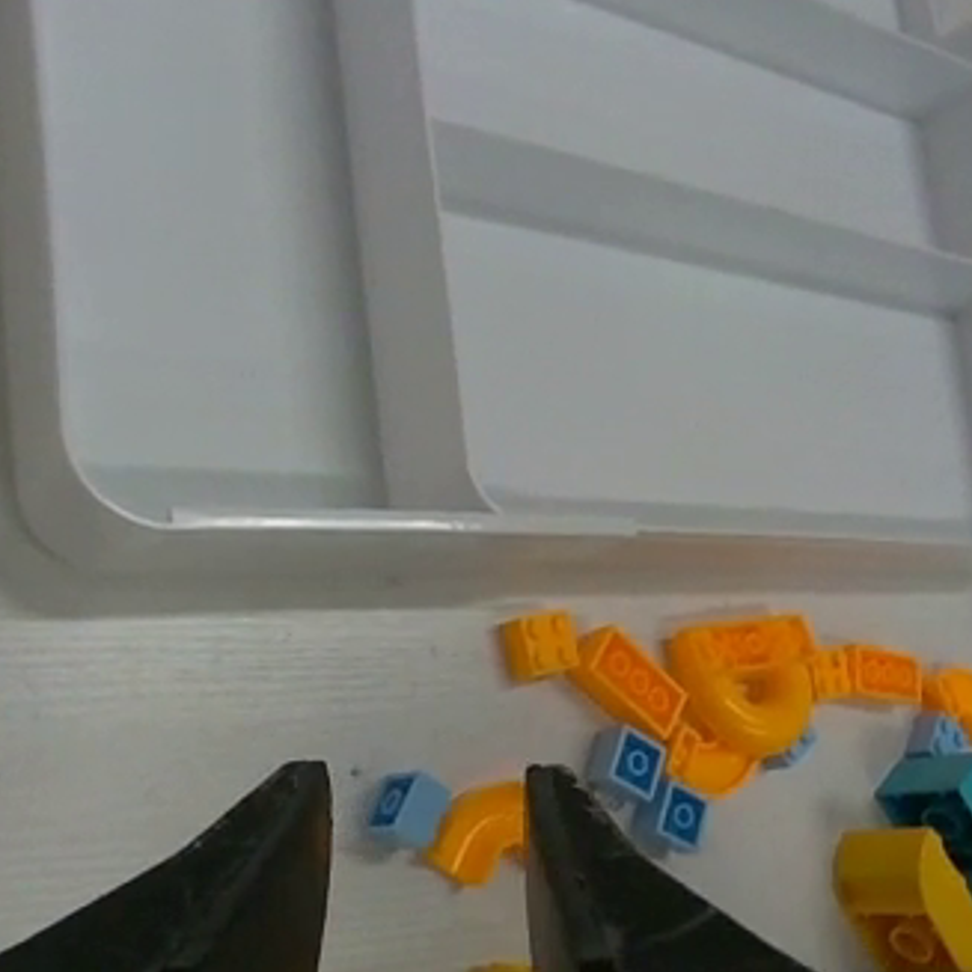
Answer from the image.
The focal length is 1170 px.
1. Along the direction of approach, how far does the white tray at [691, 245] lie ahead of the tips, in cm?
approximately 24.3 cm
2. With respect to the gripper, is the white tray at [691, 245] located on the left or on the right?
right
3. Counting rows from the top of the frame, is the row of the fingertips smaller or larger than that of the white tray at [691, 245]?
larger
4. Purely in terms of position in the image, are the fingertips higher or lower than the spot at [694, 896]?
higher
